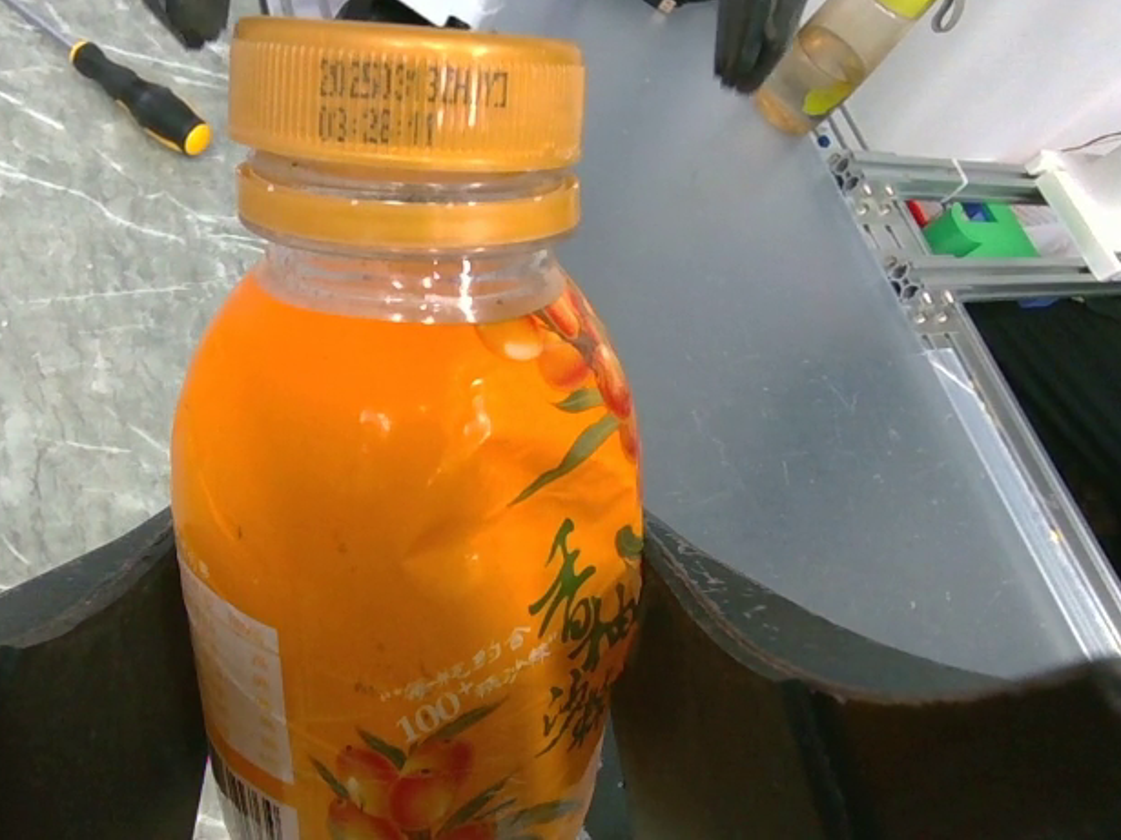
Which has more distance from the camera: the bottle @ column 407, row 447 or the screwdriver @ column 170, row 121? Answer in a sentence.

Ranking the screwdriver @ column 170, row 121 and the bottle @ column 407, row 447 by depth, the farther comes out as the screwdriver.

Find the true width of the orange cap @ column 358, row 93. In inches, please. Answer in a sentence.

The orange cap @ column 358, row 93 measures 0.5 in across.

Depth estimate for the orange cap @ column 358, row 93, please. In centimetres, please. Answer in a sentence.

The camera sees the orange cap @ column 358, row 93 at a depth of 7.3 cm.

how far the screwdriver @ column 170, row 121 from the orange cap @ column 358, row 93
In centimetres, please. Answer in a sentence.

From the screwdriver @ column 170, row 121 to the orange cap @ column 358, row 93 it is 45.9 cm.

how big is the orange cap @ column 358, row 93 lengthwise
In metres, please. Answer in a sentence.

A ruler laid along the orange cap @ column 358, row 93 would read about 0.037 m.

